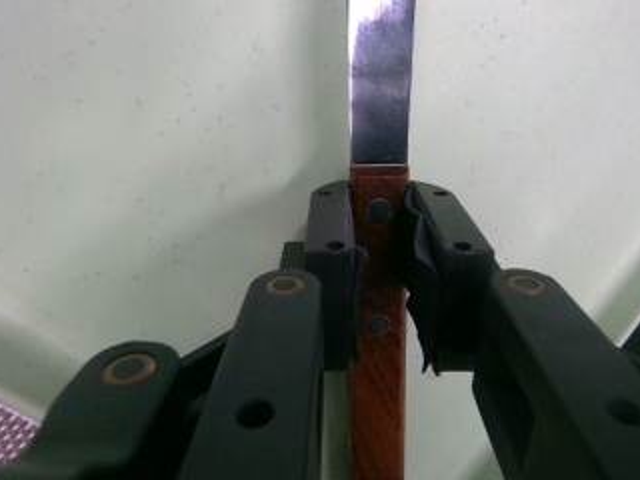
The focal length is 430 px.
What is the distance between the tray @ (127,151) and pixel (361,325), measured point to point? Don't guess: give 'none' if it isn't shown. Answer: 6.3 cm
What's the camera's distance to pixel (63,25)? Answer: 8.5 cm
